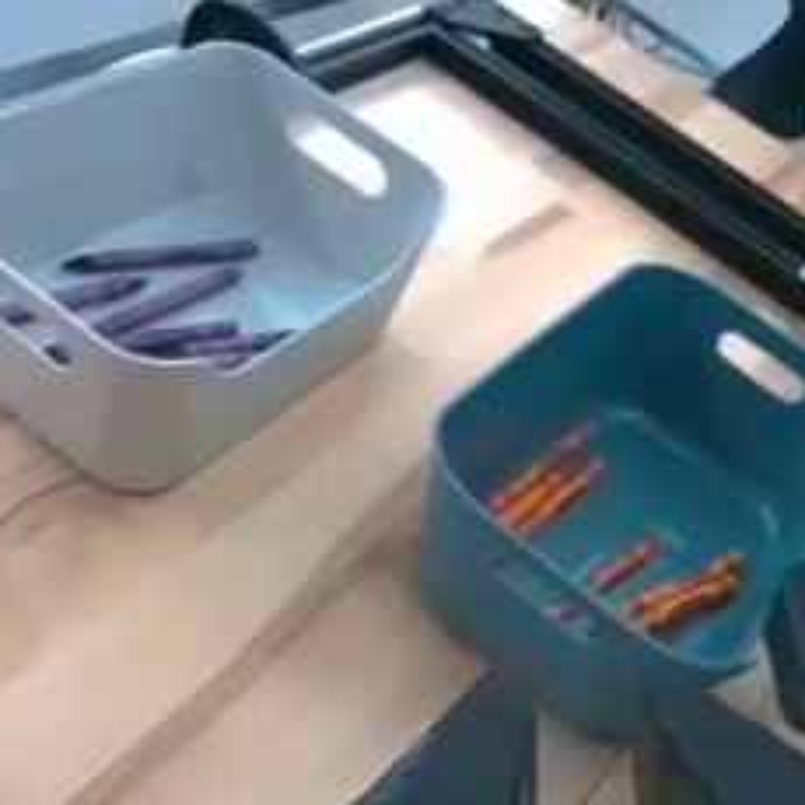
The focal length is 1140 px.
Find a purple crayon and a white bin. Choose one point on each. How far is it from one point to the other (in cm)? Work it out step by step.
Purple crayon: at (222, 250), depth ≈ 53.9 cm
White bin: at (169, 159), depth ≈ 53.3 cm
Gap across the image ≈ 4.8 cm
Depth gap = 53.9 - 53.3 = 0.6 cm
Total distance = √(gap across the image² + depth gap²) = √(4.8² + 0.6²) = 4.8 cm
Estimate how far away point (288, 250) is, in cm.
55.9
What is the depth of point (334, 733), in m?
0.409
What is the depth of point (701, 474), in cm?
55.4
